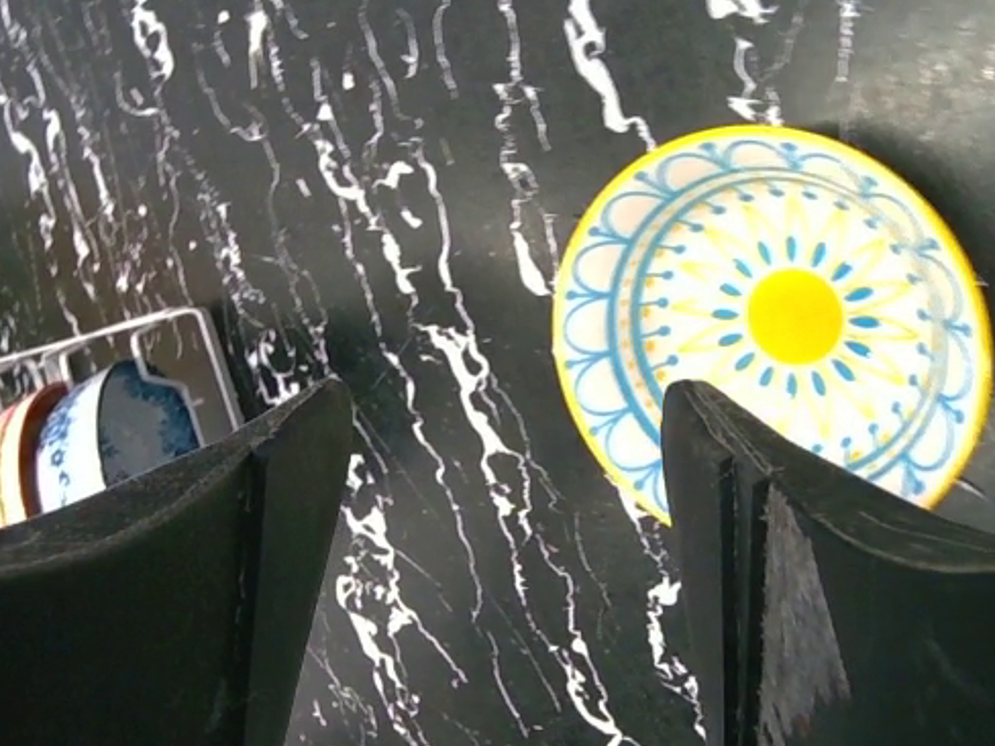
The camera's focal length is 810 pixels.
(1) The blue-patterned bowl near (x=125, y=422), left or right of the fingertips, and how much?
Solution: For the fingers to line up with the blue-patterned bowl near (x=125, y=422), the hand should shift 8.5 inches left.
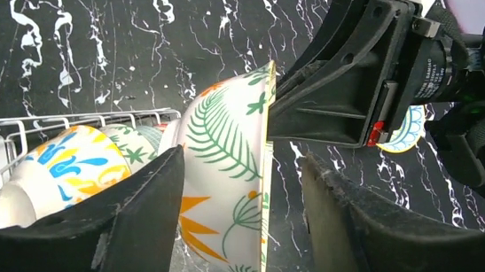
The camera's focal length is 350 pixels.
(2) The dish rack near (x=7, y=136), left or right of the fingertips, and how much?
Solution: For the fingers to line up with the dish rack, the hand should shift 10.7 inches left.
